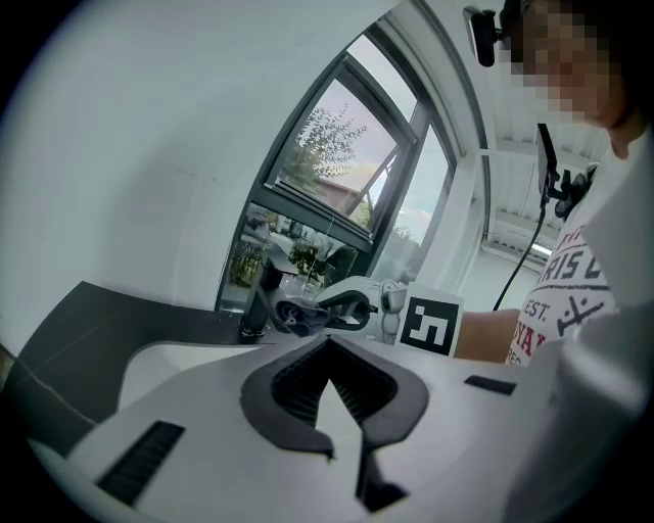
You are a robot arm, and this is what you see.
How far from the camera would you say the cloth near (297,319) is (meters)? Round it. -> 0.18 m or so.
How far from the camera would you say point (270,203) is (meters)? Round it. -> 0.56 m or so.
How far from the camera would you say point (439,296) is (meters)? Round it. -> 0.13 m or so.
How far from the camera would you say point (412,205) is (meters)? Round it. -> 1.26 m or so.
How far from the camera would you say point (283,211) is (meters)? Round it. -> 0.60 m or so.
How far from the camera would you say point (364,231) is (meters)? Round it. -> 0.90 m or so.
